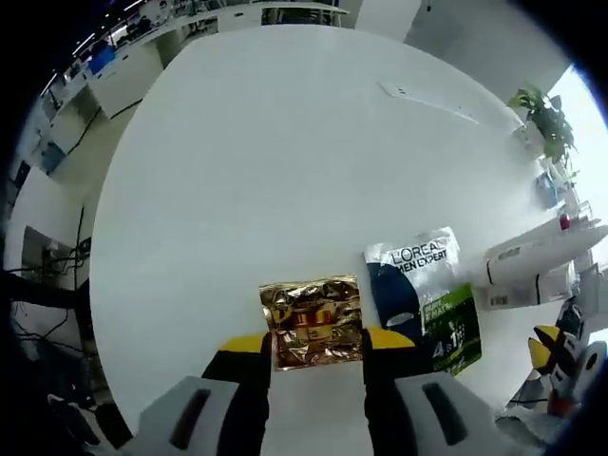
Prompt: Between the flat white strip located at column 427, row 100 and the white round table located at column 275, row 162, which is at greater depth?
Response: The flat white strip.

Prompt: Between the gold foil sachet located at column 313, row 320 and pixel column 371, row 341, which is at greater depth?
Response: The gold foil sachet located at column 313, row 320.

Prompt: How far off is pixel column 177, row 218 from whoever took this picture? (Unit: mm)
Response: Approx. 151 mm.

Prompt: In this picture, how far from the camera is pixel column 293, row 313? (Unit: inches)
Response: Approx. 4.5 in.

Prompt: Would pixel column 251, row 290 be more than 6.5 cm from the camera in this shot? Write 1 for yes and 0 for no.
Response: 1

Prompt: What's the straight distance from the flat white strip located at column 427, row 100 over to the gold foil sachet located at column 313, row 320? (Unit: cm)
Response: Approx. 42.8 cm.

